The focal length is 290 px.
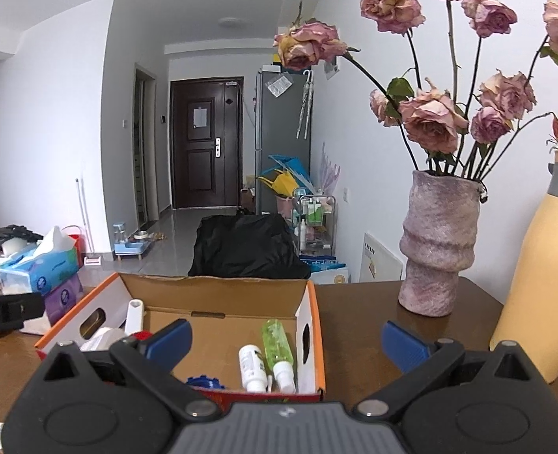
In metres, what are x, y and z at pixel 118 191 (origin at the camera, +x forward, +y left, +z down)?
(2.773, 1.703, -0.408)

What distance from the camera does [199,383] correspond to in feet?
0.93

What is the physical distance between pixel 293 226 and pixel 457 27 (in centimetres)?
173.8

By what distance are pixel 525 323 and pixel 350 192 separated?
1.55 m

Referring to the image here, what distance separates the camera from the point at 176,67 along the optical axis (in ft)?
13.35

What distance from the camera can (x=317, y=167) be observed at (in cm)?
262.7

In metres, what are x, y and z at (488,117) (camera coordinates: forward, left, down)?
(0.277, -0.254, -0.142)

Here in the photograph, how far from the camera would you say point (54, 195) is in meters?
2.31

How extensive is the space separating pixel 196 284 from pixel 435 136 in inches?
15.54

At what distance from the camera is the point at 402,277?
1087 mm

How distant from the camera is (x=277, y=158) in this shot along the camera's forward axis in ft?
8.61

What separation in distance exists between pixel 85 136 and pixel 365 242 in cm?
257.3

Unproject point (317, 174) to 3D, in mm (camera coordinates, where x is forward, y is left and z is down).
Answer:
(2664, -352, -483)

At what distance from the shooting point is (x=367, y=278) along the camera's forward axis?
1430 mm

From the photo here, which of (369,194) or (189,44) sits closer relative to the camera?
(369,194)

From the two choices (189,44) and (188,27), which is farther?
(189,44)

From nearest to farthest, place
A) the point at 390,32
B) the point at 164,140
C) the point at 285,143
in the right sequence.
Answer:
the point at 390,32 → the point at 285,143 → the point at 164,140

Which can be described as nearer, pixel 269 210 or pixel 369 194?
pixel 369 194

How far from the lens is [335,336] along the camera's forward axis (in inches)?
16.30

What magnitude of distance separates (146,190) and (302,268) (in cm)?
320.3

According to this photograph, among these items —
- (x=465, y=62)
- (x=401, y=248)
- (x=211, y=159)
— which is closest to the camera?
(x=401, y=248)

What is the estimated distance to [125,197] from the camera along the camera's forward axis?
2.97 metres

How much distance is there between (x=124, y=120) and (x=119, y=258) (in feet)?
4.96
